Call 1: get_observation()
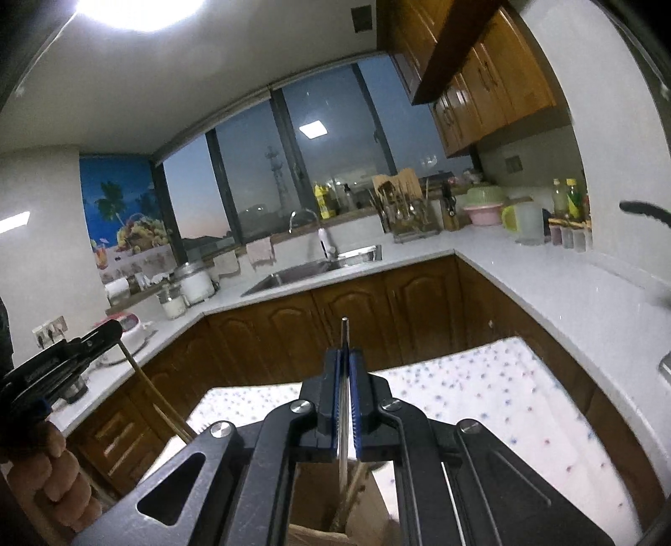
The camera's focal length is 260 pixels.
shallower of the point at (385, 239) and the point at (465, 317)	The point at (465, 317)
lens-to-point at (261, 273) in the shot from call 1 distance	1.9 m
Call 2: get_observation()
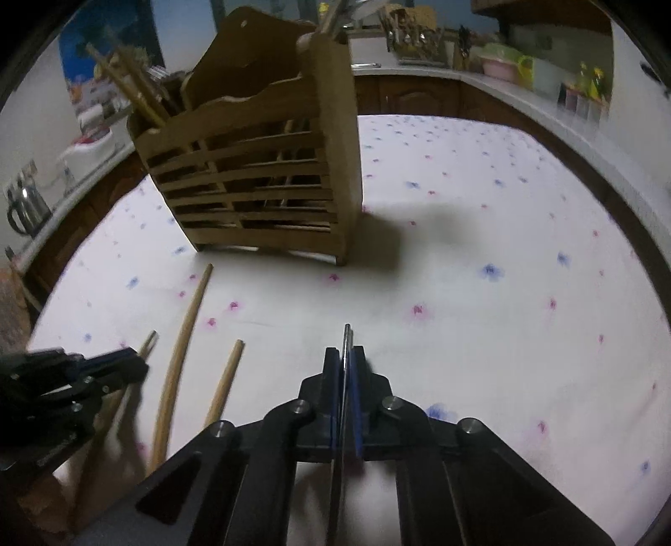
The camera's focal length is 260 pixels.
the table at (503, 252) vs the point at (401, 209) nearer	The table at (503, 252)
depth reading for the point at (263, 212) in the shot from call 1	1.9 m
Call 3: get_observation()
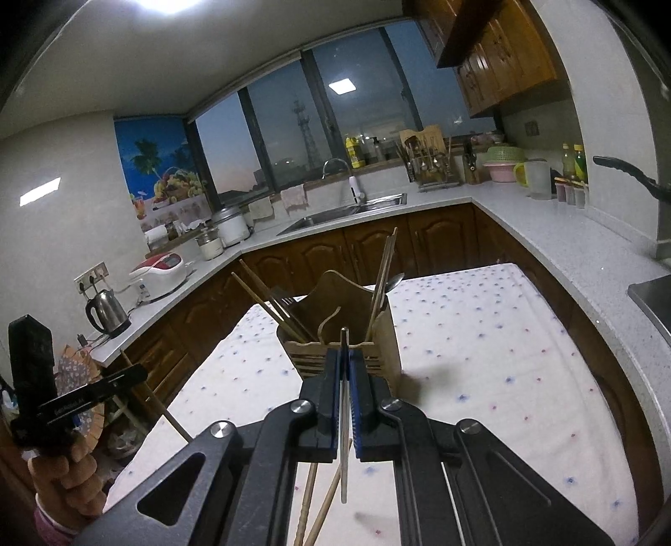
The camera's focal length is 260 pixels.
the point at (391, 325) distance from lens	0.3 m
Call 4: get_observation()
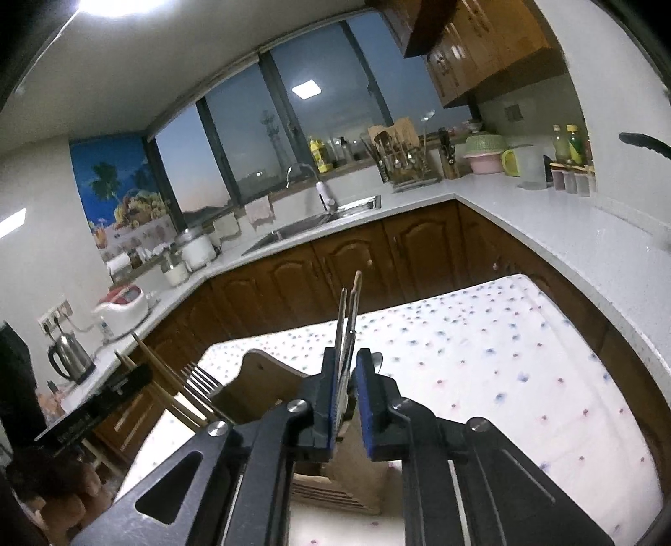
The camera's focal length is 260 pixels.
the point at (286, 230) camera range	1.6 m
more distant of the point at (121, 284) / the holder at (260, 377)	The point at (121, 284)
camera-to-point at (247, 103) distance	1.5 m
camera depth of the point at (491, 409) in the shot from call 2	0.1 m
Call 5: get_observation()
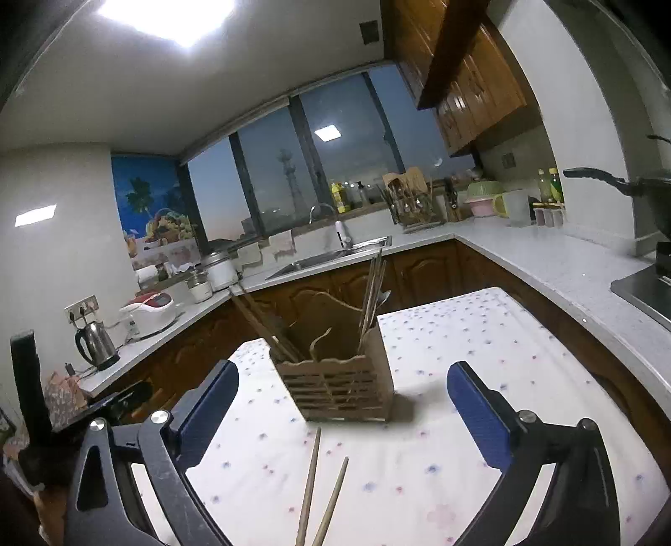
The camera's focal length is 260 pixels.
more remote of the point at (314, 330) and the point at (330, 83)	The point at (330, 83)
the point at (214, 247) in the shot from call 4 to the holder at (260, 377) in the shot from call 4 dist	2.0 m
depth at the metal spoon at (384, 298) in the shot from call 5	0.3 m
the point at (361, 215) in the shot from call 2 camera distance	0.2 m
